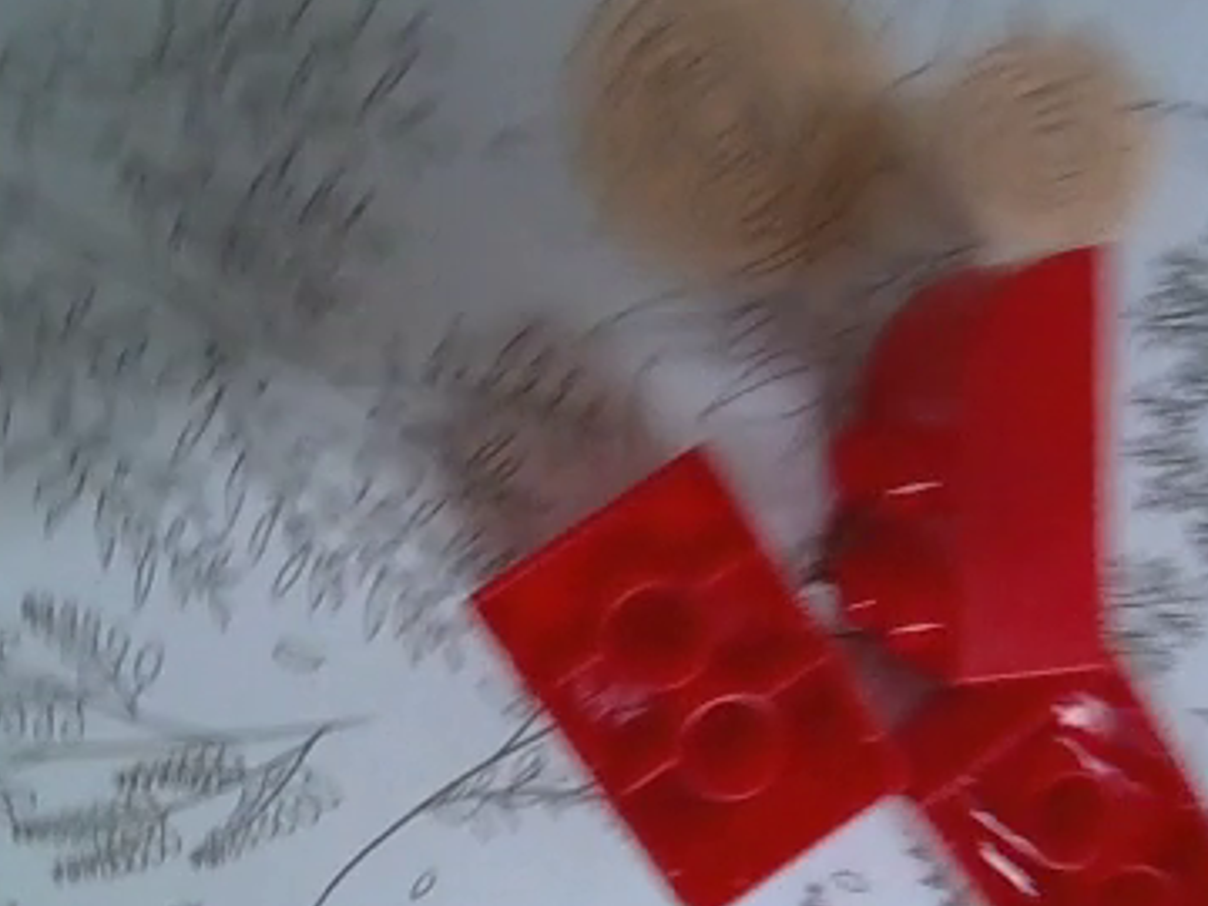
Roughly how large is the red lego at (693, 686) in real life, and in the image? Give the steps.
Real size ≈ 4.7 cm
Edges: (585, 523), (803, 850)
Apparent size = √((803 - 585)² + (850 - 523)²) = 393 px
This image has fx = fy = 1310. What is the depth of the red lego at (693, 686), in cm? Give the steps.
Depth = focal length × real size / apparent size = 1310 × 4.7 / 393 = 15.7 cm
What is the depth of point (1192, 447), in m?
0.181
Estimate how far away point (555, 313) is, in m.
0.160
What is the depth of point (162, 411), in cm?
15.2
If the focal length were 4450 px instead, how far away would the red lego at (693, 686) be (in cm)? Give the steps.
Depth = focal length × real size / apparent size = 4450 × 4.7 / 393 = 53.2 cm
